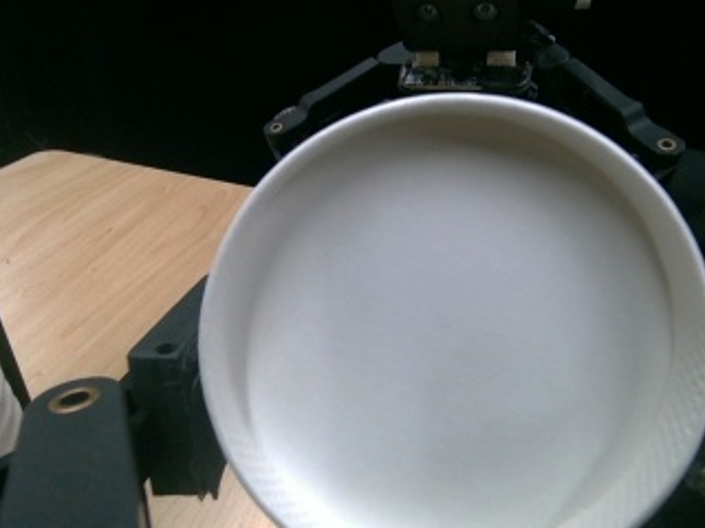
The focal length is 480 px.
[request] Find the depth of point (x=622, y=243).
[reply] 69 mm
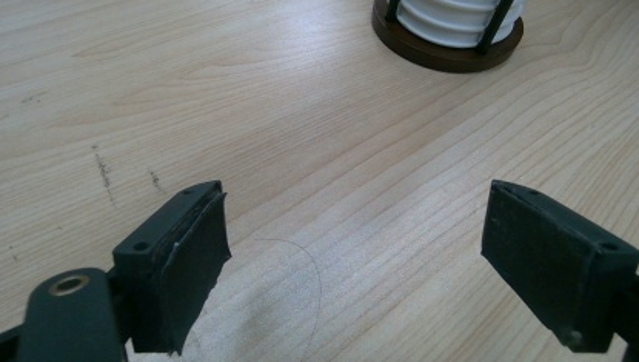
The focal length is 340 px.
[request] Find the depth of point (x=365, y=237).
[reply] 155 mm
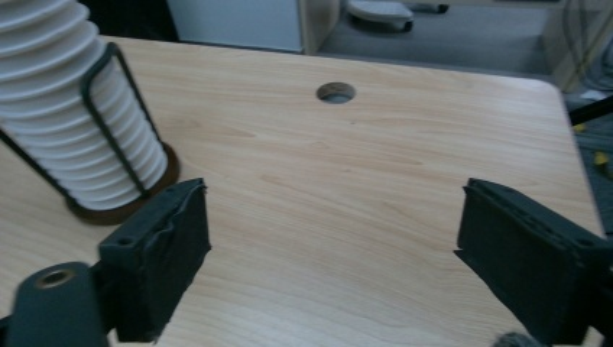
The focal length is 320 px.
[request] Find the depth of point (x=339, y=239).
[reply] 249 mm
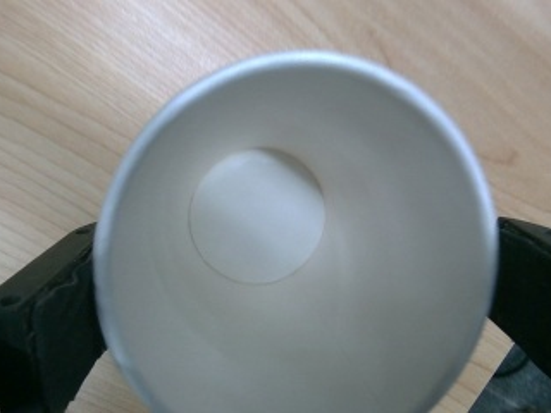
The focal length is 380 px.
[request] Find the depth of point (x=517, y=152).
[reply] 188 mm
